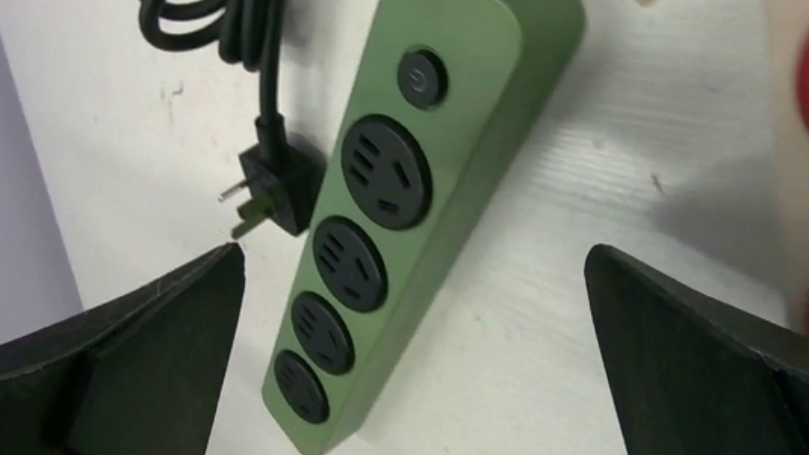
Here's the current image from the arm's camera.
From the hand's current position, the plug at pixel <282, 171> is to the left.
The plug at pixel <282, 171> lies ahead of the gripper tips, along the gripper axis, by 7 cm.
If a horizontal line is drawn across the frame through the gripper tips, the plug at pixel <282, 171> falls above it.
